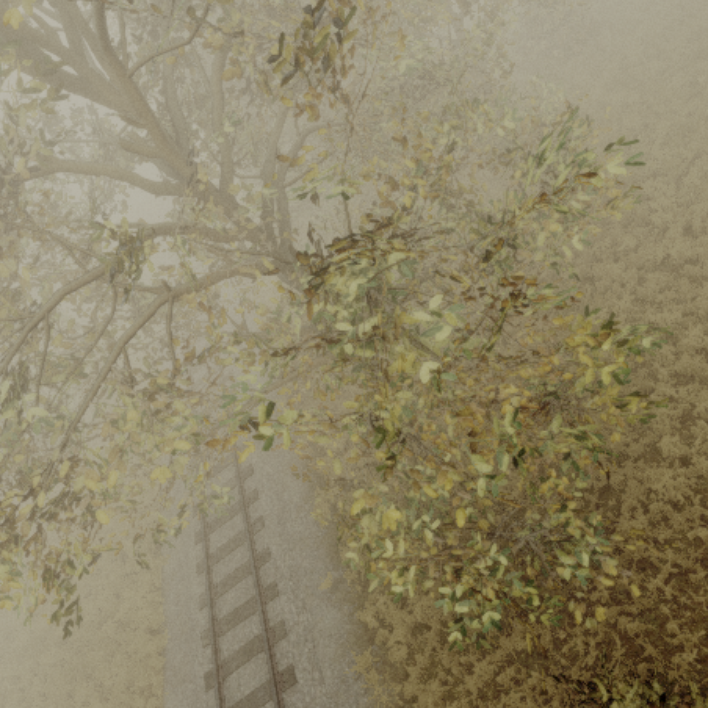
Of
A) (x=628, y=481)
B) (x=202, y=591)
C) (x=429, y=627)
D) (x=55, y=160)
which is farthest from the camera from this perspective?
(x=202, y=591)

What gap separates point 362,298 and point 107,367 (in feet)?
12.5

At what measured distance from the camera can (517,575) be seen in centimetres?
749

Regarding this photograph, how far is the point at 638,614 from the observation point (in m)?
9.13

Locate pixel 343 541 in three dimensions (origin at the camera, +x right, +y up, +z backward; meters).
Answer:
(-0.26, -4.93, -13.29)

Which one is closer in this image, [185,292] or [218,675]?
[185,292]

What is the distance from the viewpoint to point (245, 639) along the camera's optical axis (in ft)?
41.1

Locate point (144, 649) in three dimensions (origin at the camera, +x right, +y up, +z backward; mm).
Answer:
(-5969, -8424, -14534)

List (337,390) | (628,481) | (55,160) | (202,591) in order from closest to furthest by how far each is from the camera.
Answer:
1. (337,390)
2. (55,160)
3. (628,481)
4. (202,591)

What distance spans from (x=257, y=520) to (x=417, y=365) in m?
9.56

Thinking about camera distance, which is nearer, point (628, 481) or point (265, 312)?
point (265, 312)

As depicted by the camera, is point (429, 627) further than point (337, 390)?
Yes

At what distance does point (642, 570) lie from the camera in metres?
9.48

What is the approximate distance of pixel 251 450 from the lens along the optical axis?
6.15 metres

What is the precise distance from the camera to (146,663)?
14.4 m

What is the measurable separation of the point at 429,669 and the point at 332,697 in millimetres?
2155

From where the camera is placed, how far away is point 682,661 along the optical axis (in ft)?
26.9

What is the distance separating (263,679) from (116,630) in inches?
270

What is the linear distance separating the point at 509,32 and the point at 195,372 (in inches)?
950

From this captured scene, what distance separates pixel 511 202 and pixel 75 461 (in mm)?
8107

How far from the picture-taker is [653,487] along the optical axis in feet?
31.8

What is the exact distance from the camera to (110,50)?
6.33 metres

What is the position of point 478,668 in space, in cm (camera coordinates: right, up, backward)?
(237, -595, -953)
